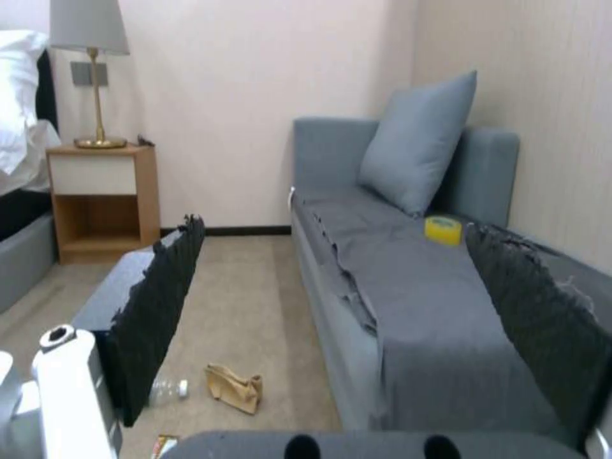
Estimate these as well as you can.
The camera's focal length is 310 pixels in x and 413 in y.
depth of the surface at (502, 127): 127.0 centimetres.
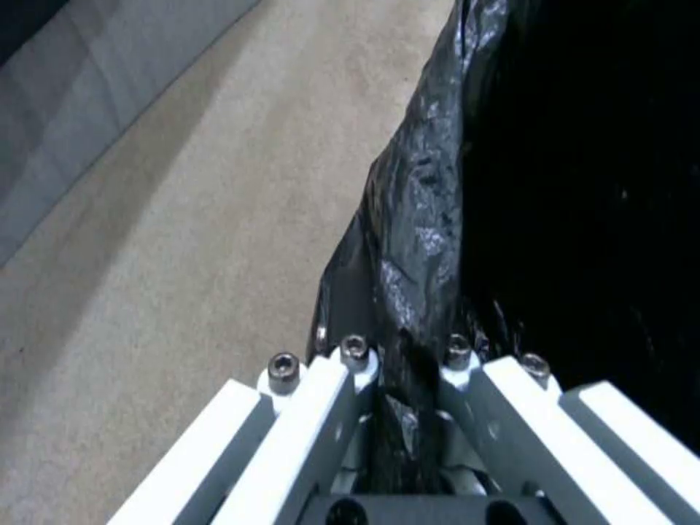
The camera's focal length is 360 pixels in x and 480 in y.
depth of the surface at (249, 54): 66.6 centimetres.
